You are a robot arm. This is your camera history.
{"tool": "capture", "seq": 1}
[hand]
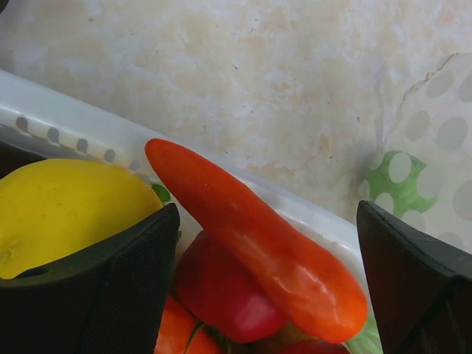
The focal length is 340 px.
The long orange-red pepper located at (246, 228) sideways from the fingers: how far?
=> For the fingers to line up with the long orange-red pepper located at (246, 228), the hand should shift 0.011 m left.
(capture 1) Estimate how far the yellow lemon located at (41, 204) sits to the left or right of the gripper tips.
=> The left-right offset of the yellow lemon located at (41, 204) with respect to the end effector is 0.079 m left.
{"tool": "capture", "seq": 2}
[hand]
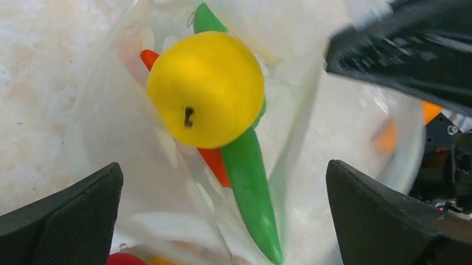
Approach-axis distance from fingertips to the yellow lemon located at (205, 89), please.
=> Looking down the gripper's axis, the fingertips are behind the yellow lemon located at (205, 89) by 0.063 m.
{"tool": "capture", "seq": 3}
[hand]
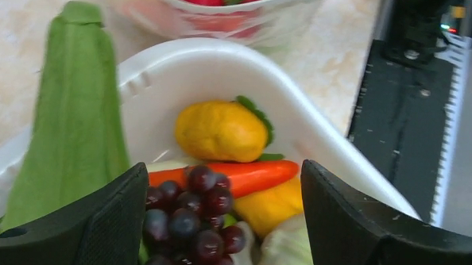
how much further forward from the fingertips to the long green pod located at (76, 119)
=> The approach-axis offset between the TCP and the long green pod located at (76, 119) is 0.044 m.
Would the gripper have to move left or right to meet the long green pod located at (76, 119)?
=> To center on the long green pod located at (76, 119), the arm must translate left.
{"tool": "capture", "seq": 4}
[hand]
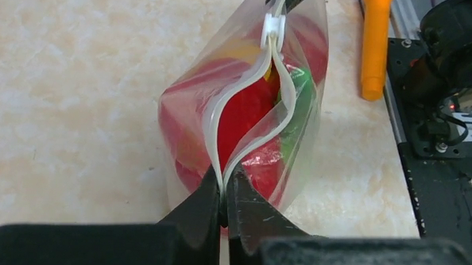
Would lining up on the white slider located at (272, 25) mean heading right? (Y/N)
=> Y
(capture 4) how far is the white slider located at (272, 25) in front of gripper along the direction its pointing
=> The remaining forward travel before the fingers are even with the white slider located at (272, 25) is 0.066 m.
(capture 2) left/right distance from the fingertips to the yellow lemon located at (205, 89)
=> Measured left/right from the fingertips, the yellow lemon located at (205, 89) sits 0.012 m left.
